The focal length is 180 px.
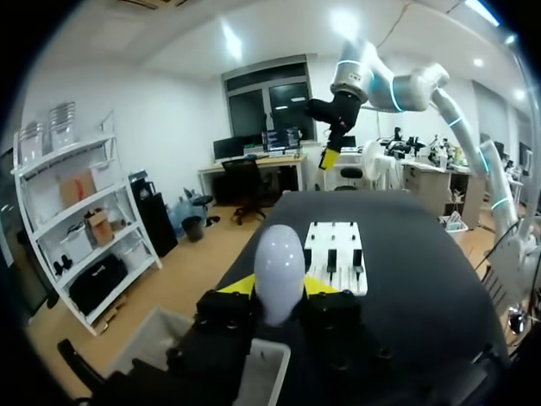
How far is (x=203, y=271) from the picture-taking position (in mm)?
1554

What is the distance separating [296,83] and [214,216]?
8.757 ft

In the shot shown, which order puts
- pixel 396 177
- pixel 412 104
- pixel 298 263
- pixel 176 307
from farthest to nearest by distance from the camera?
pixel 396 177 → pixel 176 307 → pixel 412 104 → pixel 298 263

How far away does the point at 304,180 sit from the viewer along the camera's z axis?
9.424 feet

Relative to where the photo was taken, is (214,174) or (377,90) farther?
(214,174)

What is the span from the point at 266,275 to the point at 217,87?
12.833 ft

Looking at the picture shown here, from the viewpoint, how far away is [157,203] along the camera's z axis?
182.1cm

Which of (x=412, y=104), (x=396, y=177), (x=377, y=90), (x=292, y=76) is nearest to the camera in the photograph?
(x=412, y=104)

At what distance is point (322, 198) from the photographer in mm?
832

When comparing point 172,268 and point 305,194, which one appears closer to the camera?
point 305,194

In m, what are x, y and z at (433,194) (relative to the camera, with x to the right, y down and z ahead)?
(1.539, -0.090, 1.202)

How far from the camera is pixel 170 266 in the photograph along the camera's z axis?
1.656 meters

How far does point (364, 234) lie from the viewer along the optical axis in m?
0.492

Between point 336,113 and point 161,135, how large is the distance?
2546 millimetres

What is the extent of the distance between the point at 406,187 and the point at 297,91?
2.375 metres

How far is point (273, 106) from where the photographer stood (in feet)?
9.845

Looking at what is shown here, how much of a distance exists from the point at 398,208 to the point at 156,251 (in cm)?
229.2

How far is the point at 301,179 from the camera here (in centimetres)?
247.9

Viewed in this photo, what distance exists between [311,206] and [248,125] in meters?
3.021

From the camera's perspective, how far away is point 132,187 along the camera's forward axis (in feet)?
5.228

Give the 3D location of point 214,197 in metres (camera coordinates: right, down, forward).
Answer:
(-1.033, -0.106, 3.238)

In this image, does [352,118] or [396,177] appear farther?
[396,177]

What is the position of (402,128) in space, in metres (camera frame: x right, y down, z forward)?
(2.114, -1.231, 2.181)
